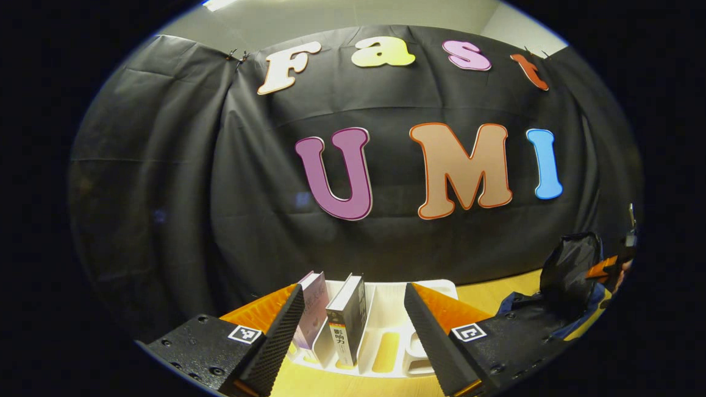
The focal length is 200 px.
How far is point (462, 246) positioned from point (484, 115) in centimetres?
50.1

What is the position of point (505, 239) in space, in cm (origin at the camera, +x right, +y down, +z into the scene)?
(53.3, 16.1, 51.7)

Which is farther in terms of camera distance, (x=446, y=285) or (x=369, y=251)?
(x=369, y=251)

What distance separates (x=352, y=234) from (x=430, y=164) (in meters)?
0.351

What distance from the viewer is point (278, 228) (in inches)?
26.36

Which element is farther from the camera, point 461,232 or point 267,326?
point 461,232

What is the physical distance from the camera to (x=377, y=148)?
1.860 feet

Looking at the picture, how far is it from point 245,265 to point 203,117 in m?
0.648

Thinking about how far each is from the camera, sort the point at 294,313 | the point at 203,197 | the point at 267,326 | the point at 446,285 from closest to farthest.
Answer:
the point at 267,326 < the point at 294,313 < the point at 446,285 < the point at 203,197

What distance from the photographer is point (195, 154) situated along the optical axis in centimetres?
48.4

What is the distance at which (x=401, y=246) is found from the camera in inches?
23.38

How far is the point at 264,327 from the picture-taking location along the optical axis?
7.3cm

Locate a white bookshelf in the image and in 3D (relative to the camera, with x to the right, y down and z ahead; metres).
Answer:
[384, 347], at (0.077, 0.413, 0.337)

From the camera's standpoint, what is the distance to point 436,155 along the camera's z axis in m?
0.518

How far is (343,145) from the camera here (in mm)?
589

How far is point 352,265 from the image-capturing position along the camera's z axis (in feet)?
2.142

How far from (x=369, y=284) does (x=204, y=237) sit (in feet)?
1.782

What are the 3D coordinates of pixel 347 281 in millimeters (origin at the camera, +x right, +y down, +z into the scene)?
(-12, 190, 359)
